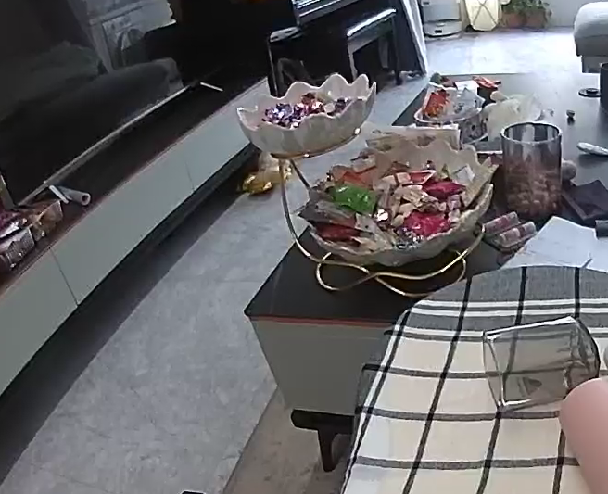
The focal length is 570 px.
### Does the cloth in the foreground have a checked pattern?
Yes, it does.

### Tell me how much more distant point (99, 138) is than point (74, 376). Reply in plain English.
0.42 m more distance.

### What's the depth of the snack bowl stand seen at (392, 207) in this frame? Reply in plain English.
Estimated at 0.83 m.

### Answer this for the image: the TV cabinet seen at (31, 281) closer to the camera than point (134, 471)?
No.

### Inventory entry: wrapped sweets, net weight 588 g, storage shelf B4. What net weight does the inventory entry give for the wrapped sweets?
The entry gives a net weight of 588 g.

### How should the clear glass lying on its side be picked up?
Grip it gently around its sides and lift it slowly so that it doesn't roll or crack.

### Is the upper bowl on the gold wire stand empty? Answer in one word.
No

